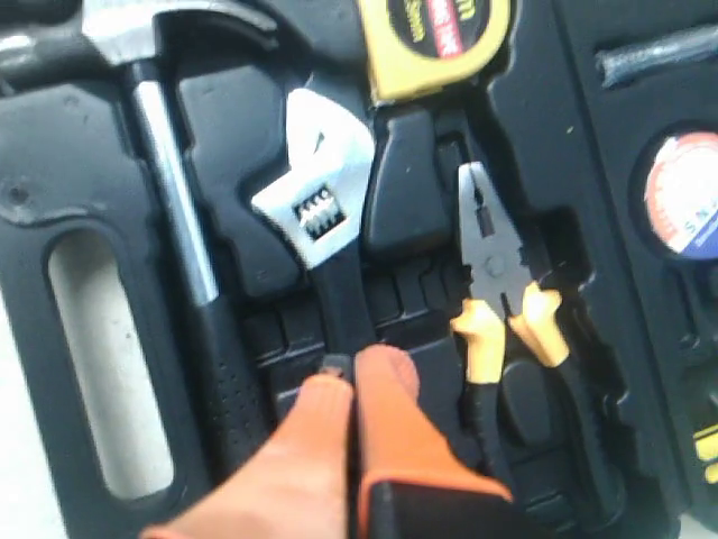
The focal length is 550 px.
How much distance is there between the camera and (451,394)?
202 mm

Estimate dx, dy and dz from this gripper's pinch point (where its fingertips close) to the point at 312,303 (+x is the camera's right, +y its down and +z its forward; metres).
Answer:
(-0.016, -0.011, 0.079)

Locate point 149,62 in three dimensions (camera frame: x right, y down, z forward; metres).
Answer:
(-0.068, -0.060, 0.183)

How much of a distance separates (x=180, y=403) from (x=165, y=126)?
3.62 inches

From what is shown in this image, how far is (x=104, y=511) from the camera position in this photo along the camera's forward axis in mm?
179

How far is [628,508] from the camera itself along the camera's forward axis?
0.217m

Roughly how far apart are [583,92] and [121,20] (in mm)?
161

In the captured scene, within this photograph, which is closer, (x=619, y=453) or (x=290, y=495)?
(x=290, y=495)

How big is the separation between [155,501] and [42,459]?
54 mm

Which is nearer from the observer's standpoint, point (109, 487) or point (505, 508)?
point (505, 508)

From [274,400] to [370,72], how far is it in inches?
4.66

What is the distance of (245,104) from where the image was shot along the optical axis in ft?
0.616

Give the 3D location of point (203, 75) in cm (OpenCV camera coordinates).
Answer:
(-5.2, -5.7, 18.8)

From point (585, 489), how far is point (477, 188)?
0.413 ft

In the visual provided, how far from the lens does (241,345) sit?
192 mm

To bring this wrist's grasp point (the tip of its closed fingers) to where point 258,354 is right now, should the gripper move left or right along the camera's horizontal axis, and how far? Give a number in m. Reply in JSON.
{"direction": "left", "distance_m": 0.035}

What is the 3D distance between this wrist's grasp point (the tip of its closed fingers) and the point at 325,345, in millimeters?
78

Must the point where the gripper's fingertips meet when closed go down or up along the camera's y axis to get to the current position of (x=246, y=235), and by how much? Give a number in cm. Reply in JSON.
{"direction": "up", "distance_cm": 3.5}

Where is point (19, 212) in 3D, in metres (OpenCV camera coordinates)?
(-0.107, -0.010, 0.176)

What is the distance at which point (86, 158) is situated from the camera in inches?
7.10

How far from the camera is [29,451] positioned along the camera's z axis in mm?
203

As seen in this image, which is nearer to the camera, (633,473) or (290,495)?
(290,495)

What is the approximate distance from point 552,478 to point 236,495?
18.8 cm

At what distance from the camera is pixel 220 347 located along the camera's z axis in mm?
187

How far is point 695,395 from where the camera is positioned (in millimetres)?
231
